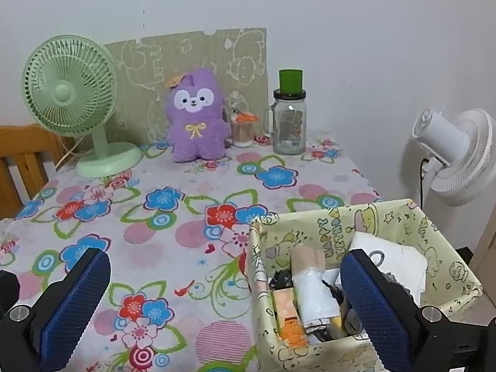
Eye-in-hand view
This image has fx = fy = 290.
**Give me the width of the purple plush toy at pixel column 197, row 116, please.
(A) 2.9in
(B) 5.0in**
B

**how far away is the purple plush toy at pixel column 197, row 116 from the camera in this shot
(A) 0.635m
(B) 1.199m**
A

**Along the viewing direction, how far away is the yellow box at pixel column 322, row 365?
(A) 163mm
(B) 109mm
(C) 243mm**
A

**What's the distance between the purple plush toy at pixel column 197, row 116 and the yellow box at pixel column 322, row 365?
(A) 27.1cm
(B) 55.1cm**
B

